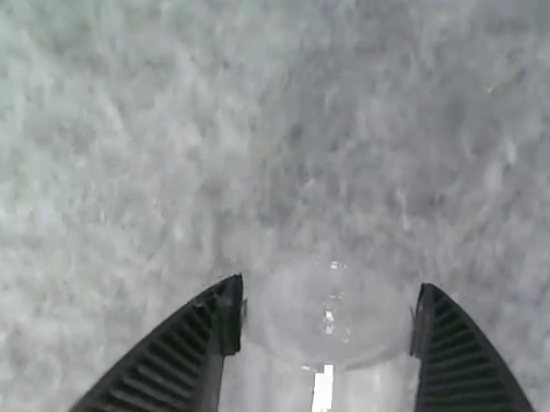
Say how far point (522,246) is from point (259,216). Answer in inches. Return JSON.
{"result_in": 3.1}
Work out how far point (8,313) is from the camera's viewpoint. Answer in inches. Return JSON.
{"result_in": 6.3}
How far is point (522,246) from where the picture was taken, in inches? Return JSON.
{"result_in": 5.7}
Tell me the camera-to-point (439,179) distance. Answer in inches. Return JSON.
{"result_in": 5.5}
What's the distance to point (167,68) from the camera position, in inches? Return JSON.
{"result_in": 5.3}
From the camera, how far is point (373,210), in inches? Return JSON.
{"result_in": 5.6}
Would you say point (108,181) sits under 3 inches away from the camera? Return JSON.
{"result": false}
